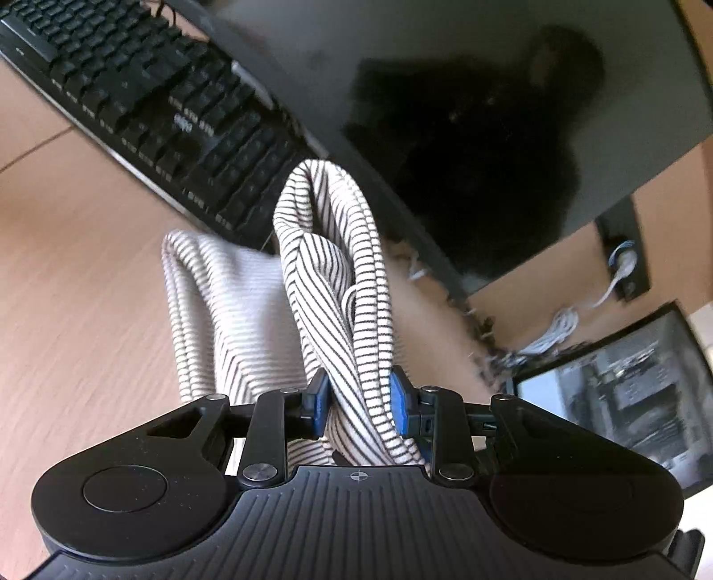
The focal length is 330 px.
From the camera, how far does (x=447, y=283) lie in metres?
0.313

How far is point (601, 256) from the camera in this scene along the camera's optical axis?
45.0 centimetres

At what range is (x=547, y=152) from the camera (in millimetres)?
221

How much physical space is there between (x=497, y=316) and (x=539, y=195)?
0.359 m

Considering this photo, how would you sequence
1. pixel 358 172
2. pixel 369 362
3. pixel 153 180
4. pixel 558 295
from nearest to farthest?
1. pixel 369 362
2. pixel 153 180
3. pixel 358 172
4. pixel 558 295

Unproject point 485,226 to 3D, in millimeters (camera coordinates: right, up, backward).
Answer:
(113, 63, -272)

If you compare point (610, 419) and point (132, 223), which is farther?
point (610, 419)

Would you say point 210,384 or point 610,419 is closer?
point 210,384

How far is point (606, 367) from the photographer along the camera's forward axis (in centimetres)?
47.4

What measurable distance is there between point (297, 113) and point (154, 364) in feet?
0.659

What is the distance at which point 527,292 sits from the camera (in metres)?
0.525

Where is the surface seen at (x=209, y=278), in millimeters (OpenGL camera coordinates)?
(-78, 11, -170)

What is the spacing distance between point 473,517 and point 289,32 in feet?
0.912

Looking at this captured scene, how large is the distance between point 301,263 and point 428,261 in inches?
7.24

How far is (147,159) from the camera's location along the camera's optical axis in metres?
0.182

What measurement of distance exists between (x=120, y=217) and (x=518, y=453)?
0.234 metres

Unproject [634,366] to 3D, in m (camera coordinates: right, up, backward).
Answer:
(0.485, -0.115, -0.423)

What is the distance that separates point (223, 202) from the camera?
8.60 inches

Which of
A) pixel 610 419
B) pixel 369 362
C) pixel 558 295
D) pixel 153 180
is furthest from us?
pixel 558 295

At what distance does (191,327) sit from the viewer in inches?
6.55

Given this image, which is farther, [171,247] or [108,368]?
[171,247]

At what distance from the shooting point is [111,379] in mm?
139

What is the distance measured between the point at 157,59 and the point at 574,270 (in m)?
0.619
